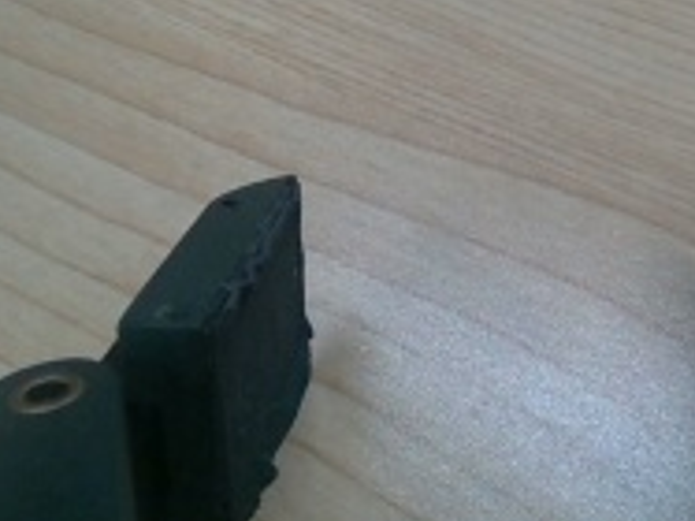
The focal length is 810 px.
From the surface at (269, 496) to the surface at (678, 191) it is 0.071 m.
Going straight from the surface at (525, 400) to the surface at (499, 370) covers 0.005 m.
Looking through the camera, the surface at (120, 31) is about 0.153 m away.
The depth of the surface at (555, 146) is 0.122 m.
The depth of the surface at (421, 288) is 0.117 m.
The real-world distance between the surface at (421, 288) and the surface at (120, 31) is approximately 0.079 m.
